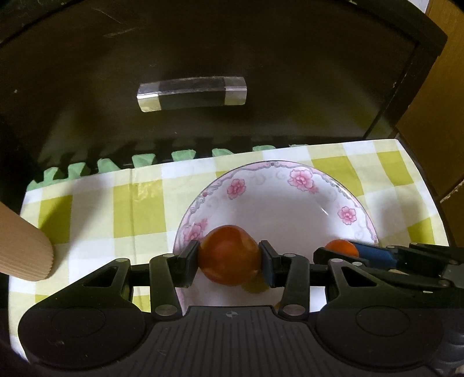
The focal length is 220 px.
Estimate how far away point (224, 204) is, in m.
0.190
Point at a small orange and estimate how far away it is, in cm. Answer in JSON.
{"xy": [342, 246], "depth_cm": 15.2}
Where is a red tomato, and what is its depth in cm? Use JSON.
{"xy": [229, 255], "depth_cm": 12.2}
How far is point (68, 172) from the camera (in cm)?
21.5
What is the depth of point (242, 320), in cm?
5.6
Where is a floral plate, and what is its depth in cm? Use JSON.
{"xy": [289, 204], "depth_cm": 20.4}
